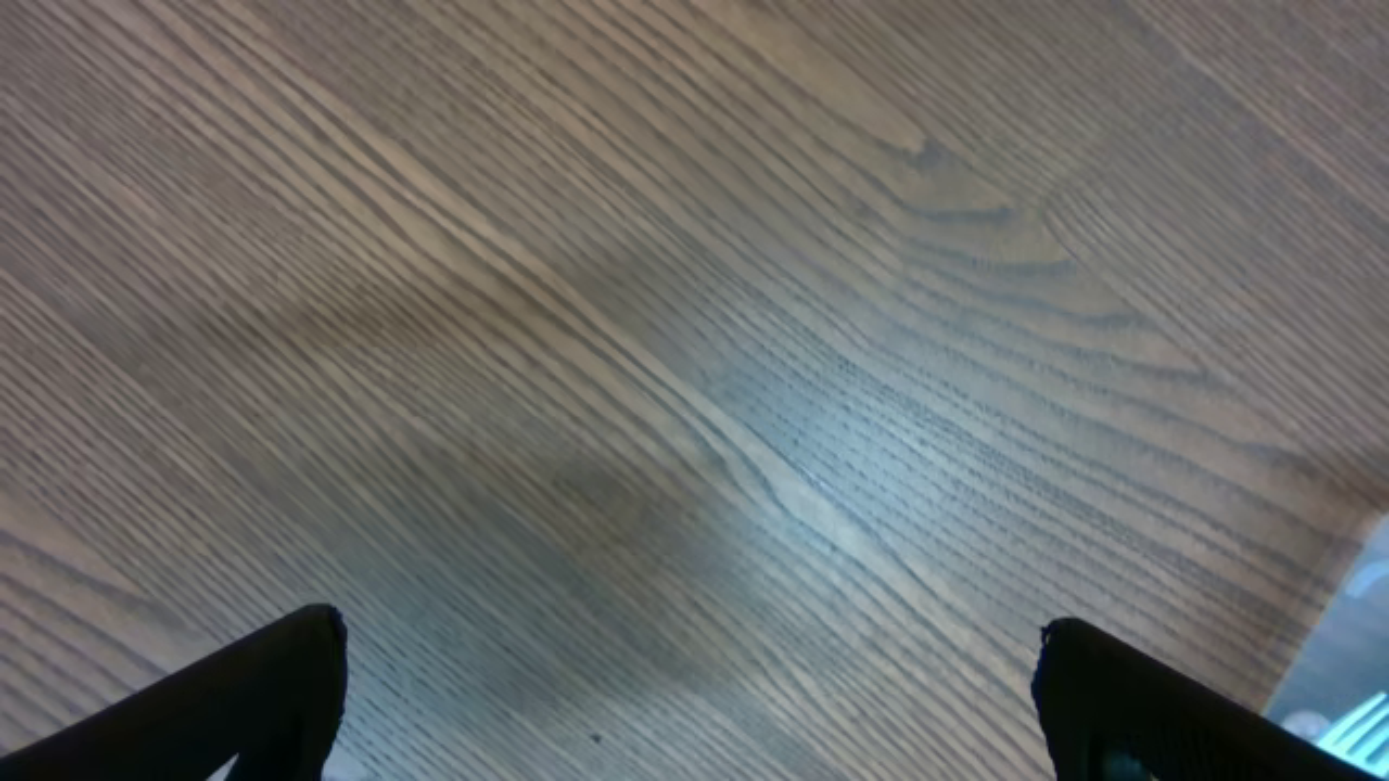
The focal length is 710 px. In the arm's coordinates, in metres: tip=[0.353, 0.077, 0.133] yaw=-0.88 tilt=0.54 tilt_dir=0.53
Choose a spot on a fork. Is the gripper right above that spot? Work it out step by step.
Fork: pixel (1353, 740)
Going straight down, the gripper lands at: (652, 524)
Error right in the image ≈ 0.252 m
Error up in the image ≈ -0.078 m
Image right, in the arm's axes = (cos(yaw), sin(yaw)) = (cos(-0.88), sin(-0.88)) = (0.637, -0.771)
Image up, in the arm's axes = (-sin(yaw), cos(yaw)) = (0.771, 0.637)
Move = error right · image right + error up · image up = 0.252 · (0.637, -0.771) + (-0.078) · (0.771, 0.637) = (0.100, -0.244) m
Goal = tip + move = (0.353, 0.077) + (0.100, -0.244) = (0.453, -0.167) m
Distance to move = √(0.100² + (-0.244)²) = 0.264 m
Lined up (within 0.02 m)? 0.264 ≥ 0.02, so no
